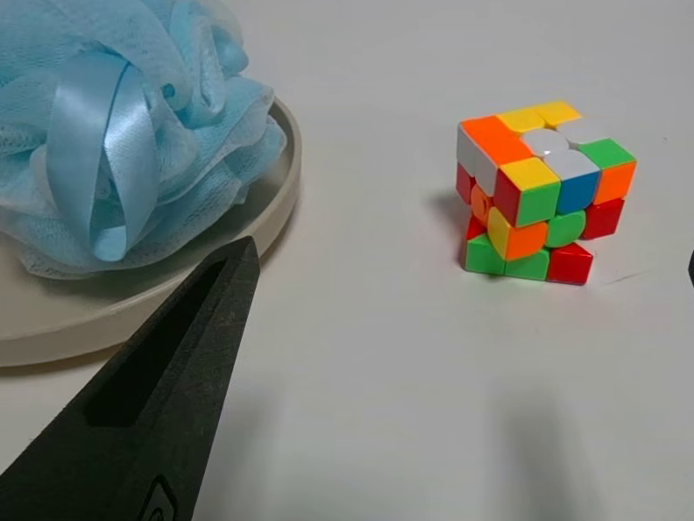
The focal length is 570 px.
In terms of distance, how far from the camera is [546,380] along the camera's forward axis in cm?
21.5

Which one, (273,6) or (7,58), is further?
(273,6)

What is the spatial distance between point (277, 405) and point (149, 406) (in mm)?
135

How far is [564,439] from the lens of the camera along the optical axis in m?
0.20

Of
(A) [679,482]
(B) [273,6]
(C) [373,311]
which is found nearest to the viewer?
(A) [679,482]

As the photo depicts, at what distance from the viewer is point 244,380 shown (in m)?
0.23

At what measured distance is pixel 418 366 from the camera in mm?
226

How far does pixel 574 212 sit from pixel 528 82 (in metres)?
0.22

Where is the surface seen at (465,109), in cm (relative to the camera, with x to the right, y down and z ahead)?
(8.2, -10.3, 38.6)

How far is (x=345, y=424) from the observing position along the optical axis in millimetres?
208

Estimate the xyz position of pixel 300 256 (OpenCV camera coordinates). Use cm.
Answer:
(-2.1, -0.2, 28.0)

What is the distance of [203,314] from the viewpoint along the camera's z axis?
4.16 inches

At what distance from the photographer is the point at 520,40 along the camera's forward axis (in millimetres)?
470

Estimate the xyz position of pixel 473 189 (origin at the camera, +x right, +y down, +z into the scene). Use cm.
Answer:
(5.8, -3.3, 25.7)

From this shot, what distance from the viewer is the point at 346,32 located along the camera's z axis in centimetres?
49.7

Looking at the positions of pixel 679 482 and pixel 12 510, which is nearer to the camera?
pixel 12 510

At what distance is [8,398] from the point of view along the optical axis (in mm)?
228

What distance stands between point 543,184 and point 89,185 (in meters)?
0.16

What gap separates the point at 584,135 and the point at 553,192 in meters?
0.04

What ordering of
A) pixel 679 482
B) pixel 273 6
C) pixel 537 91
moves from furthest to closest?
pixel 273 6, pixel 537 91, pixel 679 482

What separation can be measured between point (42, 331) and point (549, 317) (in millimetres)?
196

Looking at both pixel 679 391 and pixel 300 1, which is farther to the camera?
pixel 300 1

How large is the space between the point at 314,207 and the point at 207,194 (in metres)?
0.08
